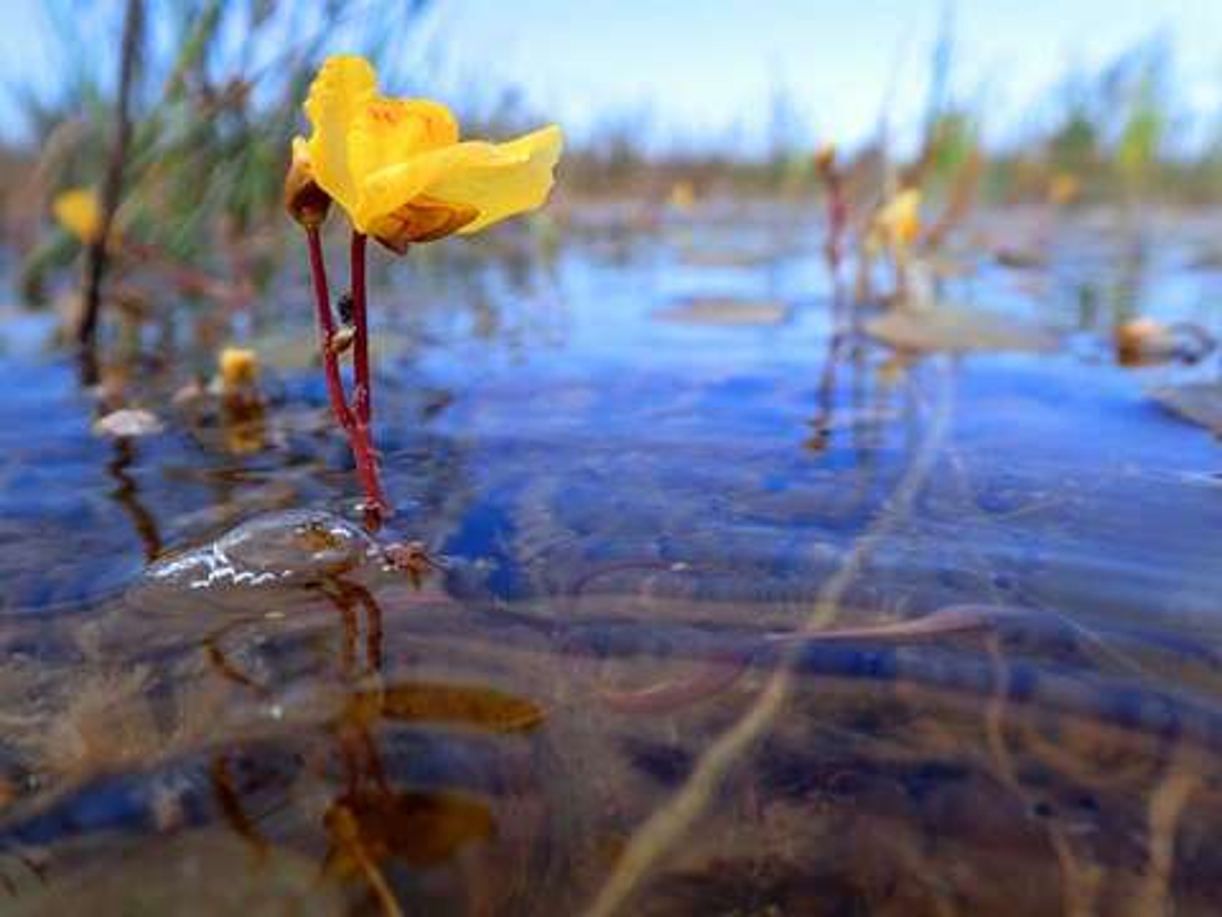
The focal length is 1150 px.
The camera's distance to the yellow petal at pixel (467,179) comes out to 8.6 centimeters.
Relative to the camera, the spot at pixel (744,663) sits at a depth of 8.1 centimeters.
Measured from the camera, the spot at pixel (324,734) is 7.5 centimeters away.
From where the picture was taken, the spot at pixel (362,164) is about 8.4 centimeters away.
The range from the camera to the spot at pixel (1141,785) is 7.0 centimeters.
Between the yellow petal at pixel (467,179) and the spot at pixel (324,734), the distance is 4.1 centimeters.
